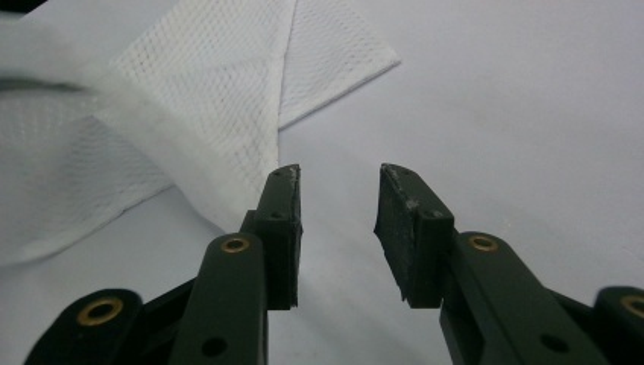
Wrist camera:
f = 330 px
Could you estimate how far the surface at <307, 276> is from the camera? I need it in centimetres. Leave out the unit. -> 15.4
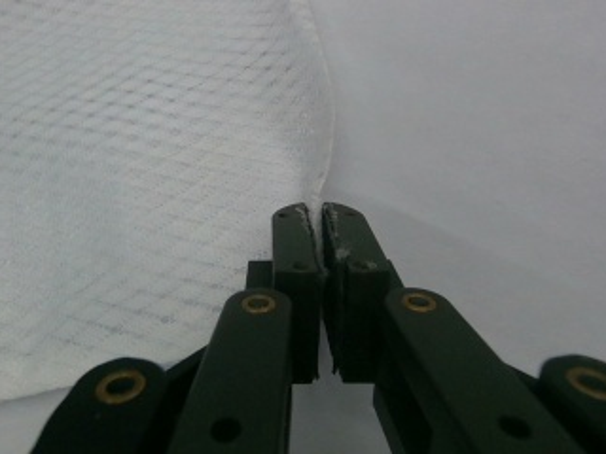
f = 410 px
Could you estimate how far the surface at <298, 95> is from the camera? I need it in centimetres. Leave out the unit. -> 12.9
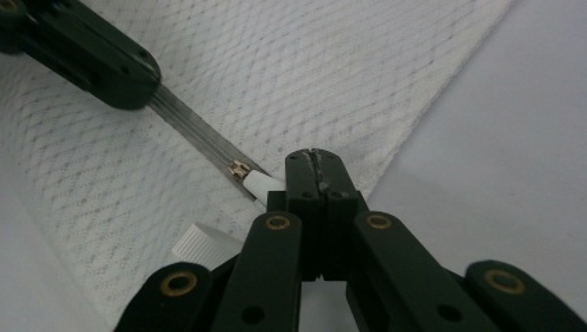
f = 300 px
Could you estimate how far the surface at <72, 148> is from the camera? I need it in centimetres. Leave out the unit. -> 15.5
